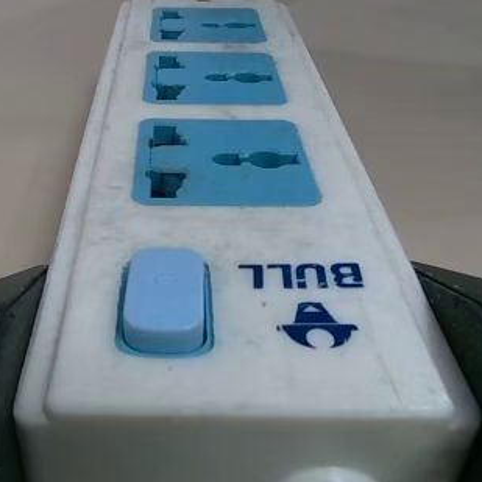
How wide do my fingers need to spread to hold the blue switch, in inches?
0.4 in
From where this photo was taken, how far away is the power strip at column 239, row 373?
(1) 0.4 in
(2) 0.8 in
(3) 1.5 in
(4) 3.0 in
(4) 3.0 in
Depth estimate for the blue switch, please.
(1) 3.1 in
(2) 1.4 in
(1) 3.1 in
